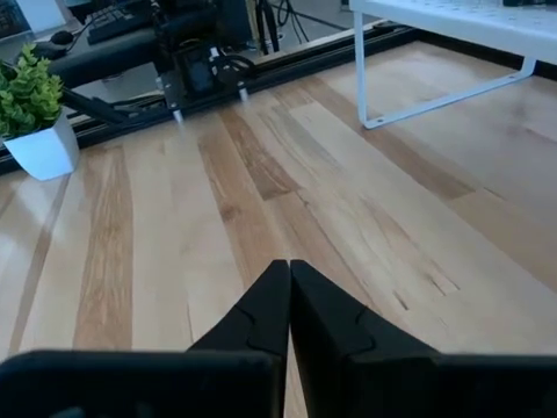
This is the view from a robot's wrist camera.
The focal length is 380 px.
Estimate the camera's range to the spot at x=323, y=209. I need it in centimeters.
Roughly 33.7 cm

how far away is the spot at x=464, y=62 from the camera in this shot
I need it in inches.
Roughly 21.0 in

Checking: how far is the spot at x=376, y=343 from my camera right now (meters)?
Roughly 0.062 m

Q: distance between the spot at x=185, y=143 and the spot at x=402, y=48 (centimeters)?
Roughly 38.9 cm

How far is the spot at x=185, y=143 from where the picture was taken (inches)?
Roughly 19.8 in

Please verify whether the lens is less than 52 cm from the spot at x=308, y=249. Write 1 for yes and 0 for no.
1

